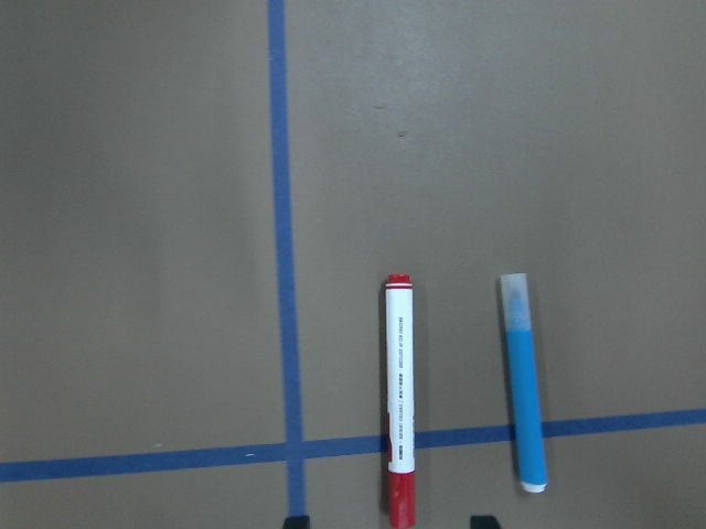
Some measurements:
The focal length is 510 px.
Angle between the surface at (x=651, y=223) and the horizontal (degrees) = 0°
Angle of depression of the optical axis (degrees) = 78°
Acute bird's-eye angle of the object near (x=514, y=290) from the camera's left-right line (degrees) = 86°
